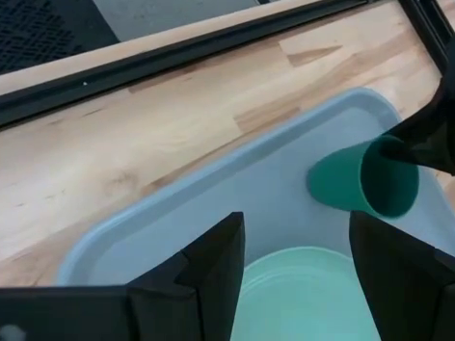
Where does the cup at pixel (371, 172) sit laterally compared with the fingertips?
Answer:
Right: 9.9 centimeters.
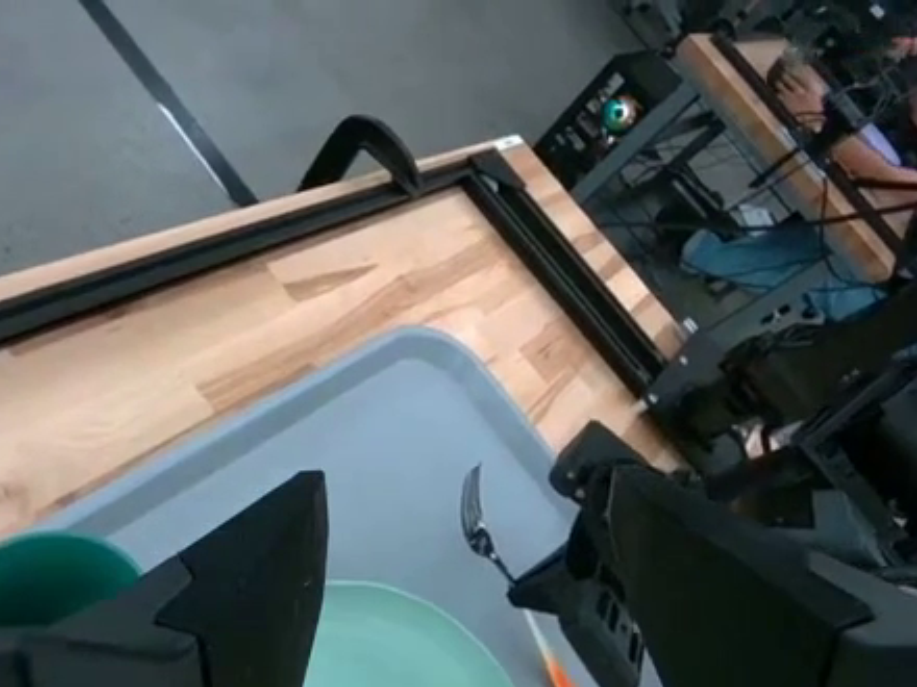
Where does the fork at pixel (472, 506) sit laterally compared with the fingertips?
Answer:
Right: 4.0 centimeters.
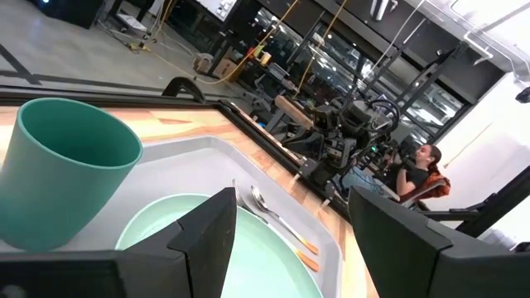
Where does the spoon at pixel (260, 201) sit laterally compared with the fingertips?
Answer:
Left: 2.4 centimeters.
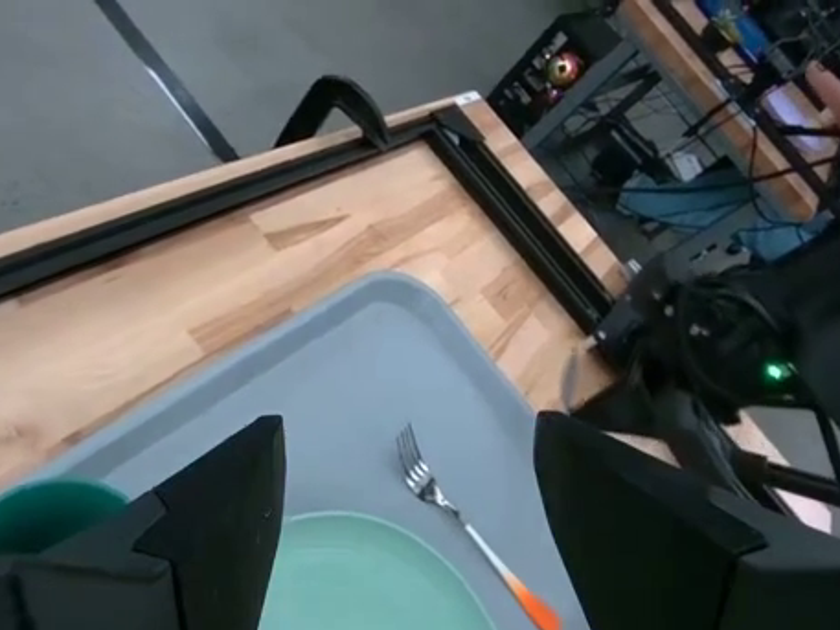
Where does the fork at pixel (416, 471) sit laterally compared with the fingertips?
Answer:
Right: 3.8 centimeters.
